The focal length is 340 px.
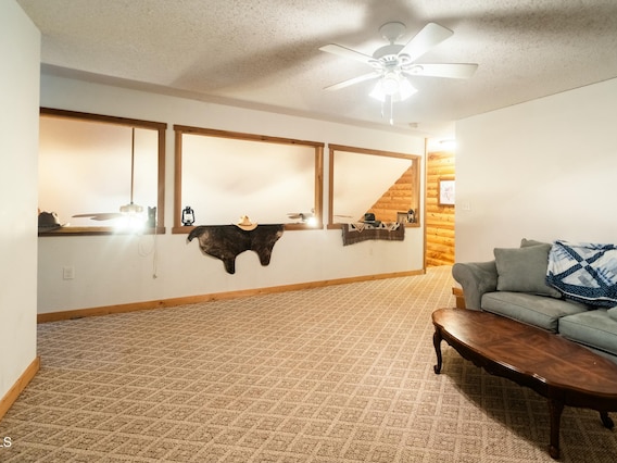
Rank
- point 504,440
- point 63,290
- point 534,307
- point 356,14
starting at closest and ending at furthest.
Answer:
1. point 504,440
2. point 356,14
3. point 534,307
4. point 63,290

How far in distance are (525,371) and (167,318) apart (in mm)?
3140

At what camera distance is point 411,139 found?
592 cm

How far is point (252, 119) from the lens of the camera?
439cm

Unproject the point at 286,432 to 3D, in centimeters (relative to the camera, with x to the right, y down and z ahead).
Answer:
(-12, 105, 177)

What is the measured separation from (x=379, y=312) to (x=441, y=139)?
12.1 ft

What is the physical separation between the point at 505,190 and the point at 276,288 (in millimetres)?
3176

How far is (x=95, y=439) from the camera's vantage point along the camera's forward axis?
65.7 inches

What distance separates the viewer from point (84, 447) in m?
1.61

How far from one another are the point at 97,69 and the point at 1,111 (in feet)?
5.06

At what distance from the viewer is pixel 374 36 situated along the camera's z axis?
8.06 ft

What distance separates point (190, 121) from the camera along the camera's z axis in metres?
3.98

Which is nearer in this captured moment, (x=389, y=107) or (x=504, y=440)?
(x=504, y=440)

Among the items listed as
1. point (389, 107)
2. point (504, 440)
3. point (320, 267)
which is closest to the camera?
point (504, 440)

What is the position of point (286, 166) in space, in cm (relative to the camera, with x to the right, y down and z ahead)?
(-37, -108, 563)

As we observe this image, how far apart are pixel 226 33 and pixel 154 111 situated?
177cm

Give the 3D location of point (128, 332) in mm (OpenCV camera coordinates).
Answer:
(-1682, 939, 3127)

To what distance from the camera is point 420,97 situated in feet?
12.4

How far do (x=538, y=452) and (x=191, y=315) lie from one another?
122 inches

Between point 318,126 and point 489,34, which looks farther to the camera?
point 318,126

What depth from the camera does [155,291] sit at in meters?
3.88

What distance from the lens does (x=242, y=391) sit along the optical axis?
7.04 feet

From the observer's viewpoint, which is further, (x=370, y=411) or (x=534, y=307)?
(x=534, y=307)
